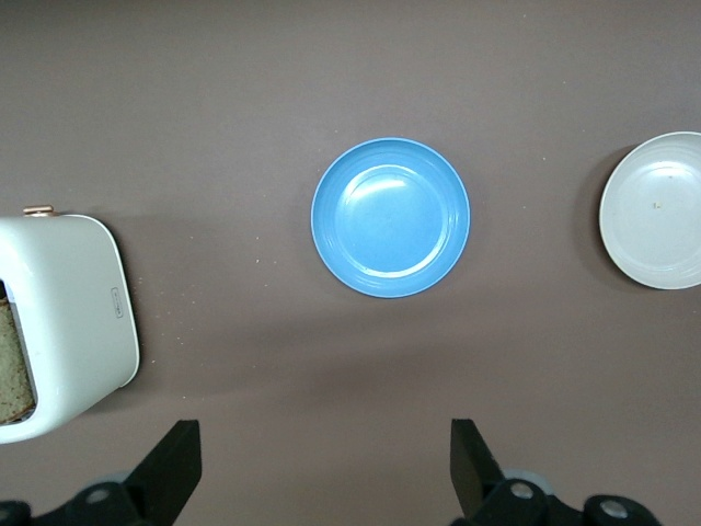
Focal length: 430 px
Input: Is the toaster at (61, 323) out past 19 cm from the camera? Return a boolean.
Output: True
Input: Which sits further from the lens, the spot at pixel (236, 380) or the spot at pixel (65, 246)?
Output: The spot at pixel (236, 380).
Input: distance from camera to the beige plate at (662, 212)?
Output: 54 cm.
Input: Find the distance between the spot at pixel (546, 313) and the camera.
Output: 57 cm.
Input: Depth of the spot at pixel (213, 482) from the viewer?
Output: 59 cm.
Input: Quick check: how far is the toaster at (61, 323) from the beige plate at (662, 212)?
Output: 71 cm.
Input: how about the spot at pixel (602, 197), is it farther than 100 cm from the camera
Return a boolean.
Output: False
Input: How far does the spot at pixel (663, 305) lie from the point of view of this shot?
Output: 57 cm.
